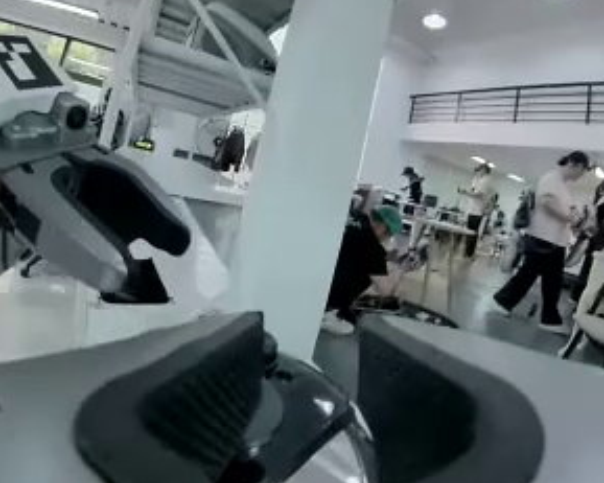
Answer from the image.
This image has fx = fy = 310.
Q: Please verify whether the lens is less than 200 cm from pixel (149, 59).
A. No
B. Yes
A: B
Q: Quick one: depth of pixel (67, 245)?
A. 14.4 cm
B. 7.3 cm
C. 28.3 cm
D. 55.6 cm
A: A
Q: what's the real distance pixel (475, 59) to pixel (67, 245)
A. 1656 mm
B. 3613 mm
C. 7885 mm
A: C
